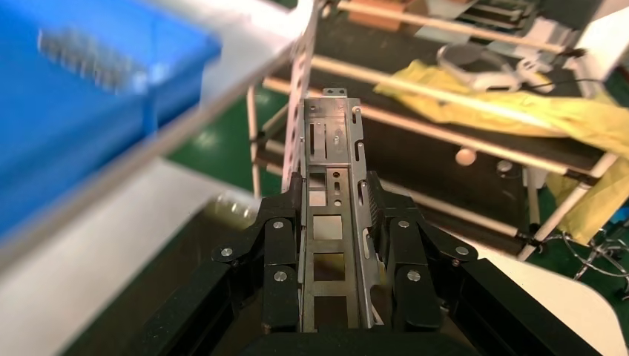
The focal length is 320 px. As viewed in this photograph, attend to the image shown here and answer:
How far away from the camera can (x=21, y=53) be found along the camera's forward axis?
30.1cm

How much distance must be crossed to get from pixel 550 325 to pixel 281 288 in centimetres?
7.0

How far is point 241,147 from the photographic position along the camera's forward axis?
65.48 inches

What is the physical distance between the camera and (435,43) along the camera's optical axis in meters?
1.384

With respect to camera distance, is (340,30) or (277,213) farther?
(340,30)

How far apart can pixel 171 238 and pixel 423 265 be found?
1.566ft

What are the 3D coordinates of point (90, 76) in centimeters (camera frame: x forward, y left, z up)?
(30.1, 21.1, 10.0)

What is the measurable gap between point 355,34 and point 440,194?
727mm

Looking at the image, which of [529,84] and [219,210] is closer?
[219,210]

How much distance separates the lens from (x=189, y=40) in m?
0.286

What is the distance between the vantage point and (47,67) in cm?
29.7

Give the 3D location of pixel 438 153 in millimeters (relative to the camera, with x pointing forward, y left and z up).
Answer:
(1395, -531, 125)

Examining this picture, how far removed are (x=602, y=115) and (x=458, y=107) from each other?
333 millimetres

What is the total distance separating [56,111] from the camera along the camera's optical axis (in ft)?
0.867

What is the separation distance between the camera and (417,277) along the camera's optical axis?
0.311ft

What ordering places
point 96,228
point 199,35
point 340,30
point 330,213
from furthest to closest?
point 340,30 > point 96,228 > point 199,35 > point 330,213

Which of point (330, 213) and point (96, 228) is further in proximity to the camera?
point (96, 228)

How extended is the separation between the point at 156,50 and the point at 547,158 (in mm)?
901

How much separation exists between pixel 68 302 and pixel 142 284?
13.6 cm

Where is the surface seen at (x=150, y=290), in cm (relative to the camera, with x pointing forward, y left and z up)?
(44.0, 22.6, -14.9)

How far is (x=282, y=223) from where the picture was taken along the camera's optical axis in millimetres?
121

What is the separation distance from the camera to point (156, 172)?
694mm

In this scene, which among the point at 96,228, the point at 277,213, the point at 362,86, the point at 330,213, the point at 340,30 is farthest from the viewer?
the point at 340,30
